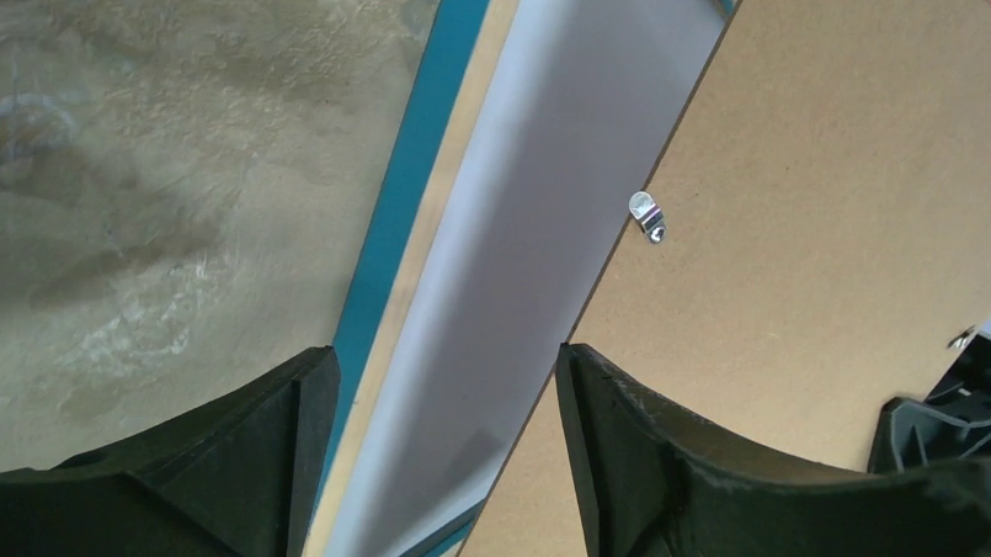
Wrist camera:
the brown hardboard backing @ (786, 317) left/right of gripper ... right
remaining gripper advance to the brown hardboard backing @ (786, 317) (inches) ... 2.3
